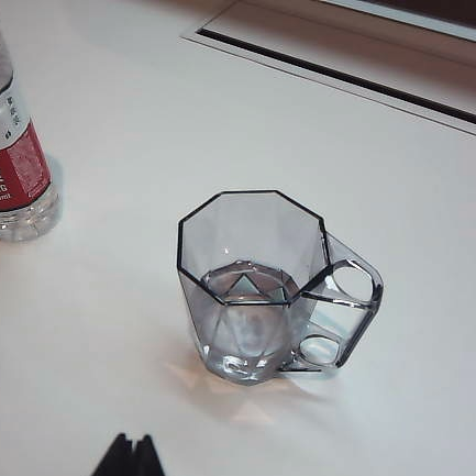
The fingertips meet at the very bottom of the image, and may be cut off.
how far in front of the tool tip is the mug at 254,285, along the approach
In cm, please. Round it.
22
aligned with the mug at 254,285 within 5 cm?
no
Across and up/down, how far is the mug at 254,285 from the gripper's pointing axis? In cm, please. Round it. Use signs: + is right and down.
(5, 11)
